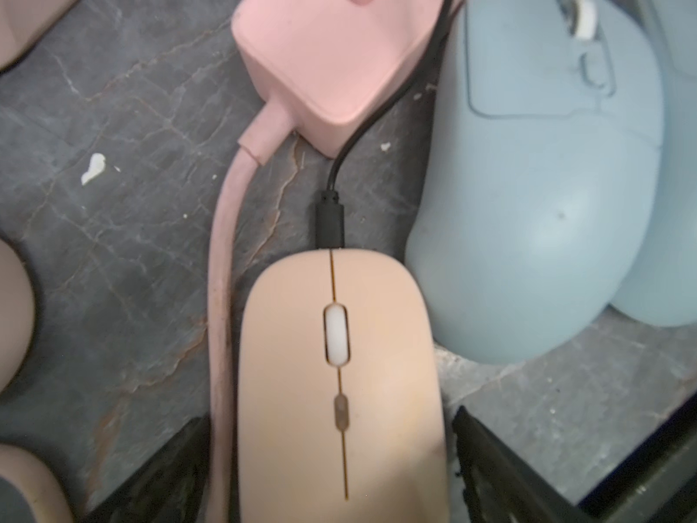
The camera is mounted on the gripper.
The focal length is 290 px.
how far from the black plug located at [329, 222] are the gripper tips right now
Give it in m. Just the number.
0.064

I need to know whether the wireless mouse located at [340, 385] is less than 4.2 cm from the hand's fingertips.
yes

